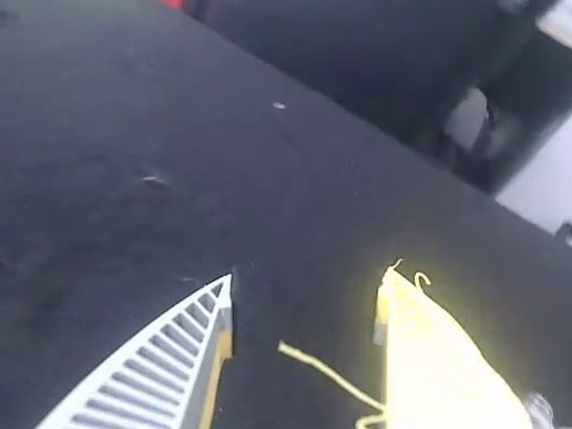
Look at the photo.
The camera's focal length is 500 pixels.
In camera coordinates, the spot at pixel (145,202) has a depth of 29.8 cm.
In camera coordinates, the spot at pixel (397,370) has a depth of 9.7 cm.
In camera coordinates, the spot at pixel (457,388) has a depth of 9.1 cm.
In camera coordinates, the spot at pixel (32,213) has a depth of 26.3 cm.
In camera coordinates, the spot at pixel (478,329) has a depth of 32.8 cm.
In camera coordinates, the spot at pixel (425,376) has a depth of 9.5 cm.
